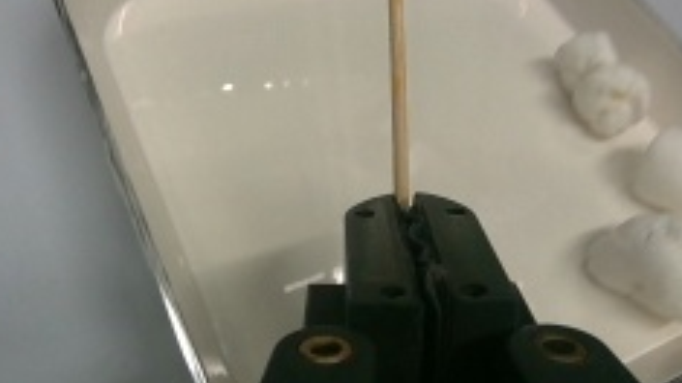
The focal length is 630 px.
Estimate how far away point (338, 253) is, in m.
0.135
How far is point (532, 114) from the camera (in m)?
0.170
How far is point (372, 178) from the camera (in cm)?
14.8
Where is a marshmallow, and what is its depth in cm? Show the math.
Pixel: (651, 259)
Endpoints: (638, 302), (678, 221)
Size in pixels = √((678 - 638)² + (302 - 221)²) = 90 px
True size ≈ 2.0 cm
Depth = focal length × true size / size in pixels = 630 × 2.0 / 90 = 14.0 cm
